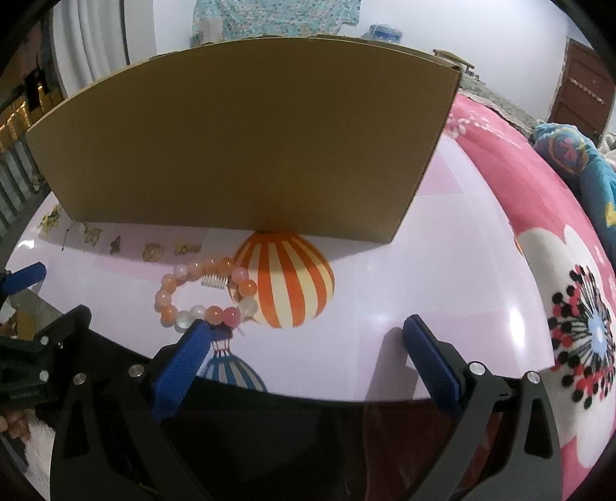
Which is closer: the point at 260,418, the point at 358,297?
point at 260,418
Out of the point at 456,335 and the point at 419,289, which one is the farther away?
point at 419,289
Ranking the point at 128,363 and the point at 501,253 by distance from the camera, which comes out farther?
point at 501,253
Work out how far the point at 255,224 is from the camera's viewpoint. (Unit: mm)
146
